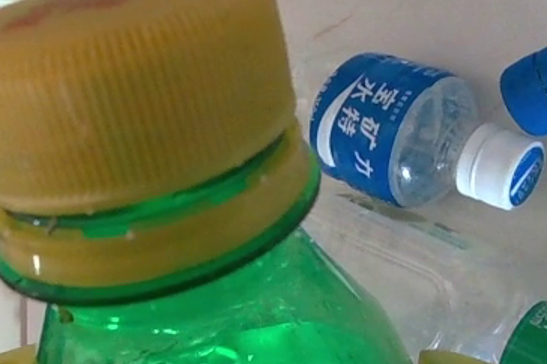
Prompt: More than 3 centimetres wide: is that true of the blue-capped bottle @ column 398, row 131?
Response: yes

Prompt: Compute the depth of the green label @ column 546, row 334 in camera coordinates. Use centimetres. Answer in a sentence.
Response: The z-distance from the camera to the green label @ column 546, row 334 is 21.0 centimetres.

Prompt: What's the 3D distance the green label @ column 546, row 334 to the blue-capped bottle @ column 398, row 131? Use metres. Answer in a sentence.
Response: The direct distance between the green label @ column 546, row 334 and the blue-capped bottle @ column 398, row 131 works out to 0.091 metres.

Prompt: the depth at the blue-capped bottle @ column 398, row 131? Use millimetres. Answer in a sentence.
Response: In camera coordinates, the blue-capped bottle @ column 398, row 131 has a depth of 235 millimetres.

